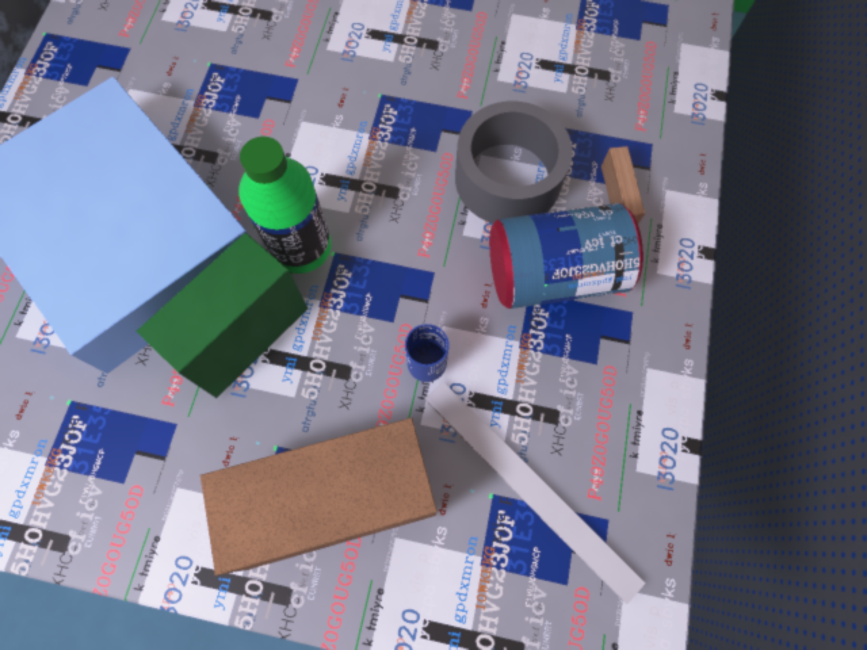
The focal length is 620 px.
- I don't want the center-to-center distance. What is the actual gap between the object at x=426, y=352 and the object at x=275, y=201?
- 11.3cm.
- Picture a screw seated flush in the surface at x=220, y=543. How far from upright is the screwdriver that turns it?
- 0 deg.
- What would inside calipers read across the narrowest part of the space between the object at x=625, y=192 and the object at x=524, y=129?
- 4.0cm.
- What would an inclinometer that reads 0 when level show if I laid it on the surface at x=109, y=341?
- 90 deg.
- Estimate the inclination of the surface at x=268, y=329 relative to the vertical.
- 0 deg.
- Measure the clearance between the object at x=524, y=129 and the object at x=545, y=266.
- 1.5cm.
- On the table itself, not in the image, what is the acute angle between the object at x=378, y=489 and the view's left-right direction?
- 15 deg.
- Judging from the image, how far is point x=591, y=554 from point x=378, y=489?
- 17.7cm.
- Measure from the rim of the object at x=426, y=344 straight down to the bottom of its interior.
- 4.2cm.
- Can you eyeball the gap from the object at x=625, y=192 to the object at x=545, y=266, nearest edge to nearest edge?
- 1.1cm.
